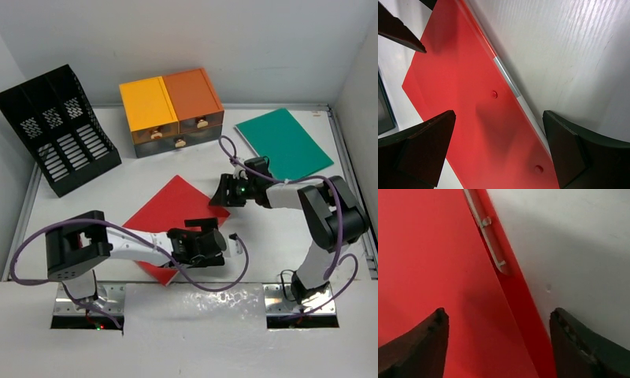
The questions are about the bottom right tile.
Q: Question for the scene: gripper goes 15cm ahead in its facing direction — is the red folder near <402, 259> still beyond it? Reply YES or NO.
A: NO
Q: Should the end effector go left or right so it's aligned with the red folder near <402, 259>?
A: left
